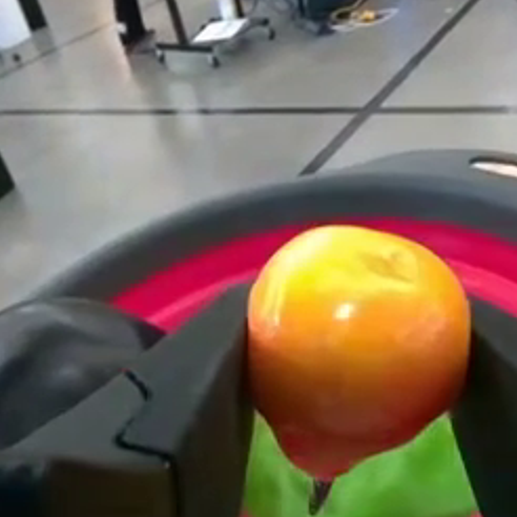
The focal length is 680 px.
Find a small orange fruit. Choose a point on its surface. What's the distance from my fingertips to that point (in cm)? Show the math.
Where the fingertips would meet: at (350, 316), depth ≈ 11.0 cm
Small orange fruit: at (358, 299), depth ≈ 8.6 cm
Forward = object depth - fingertip depth = 8.6 - 11.0 = -2.4 cm
Right of the fingertips ≈ -0.1 cm
Down from the fingertips ≈ -0.6 cm
Total distance = sqrt(forward^2 + right^2 + down^2) = sqrt((-2.4)^2 + (-0.1)^2 + (-0.6)^2) = 2.5 cm
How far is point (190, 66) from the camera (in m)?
4.188
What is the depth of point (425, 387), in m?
0.084
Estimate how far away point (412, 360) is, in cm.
8.3
